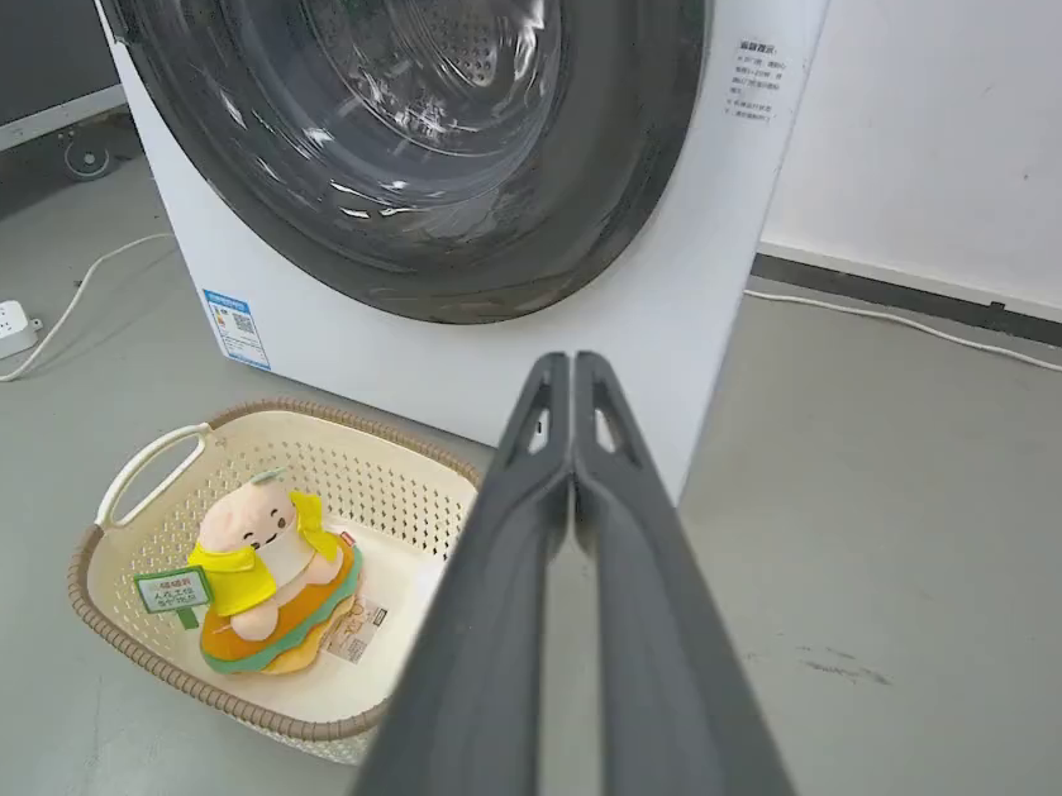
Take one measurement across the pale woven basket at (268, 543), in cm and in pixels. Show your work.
Real size ≈ 25.4 cm
Edge pixels: (199, 700), (328, 408)
Apparent size = √((328 - 199)² + (700 - 408)²) = 319 px
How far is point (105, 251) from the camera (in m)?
1.056
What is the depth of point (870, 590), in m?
0.630
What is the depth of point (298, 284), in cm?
66.0
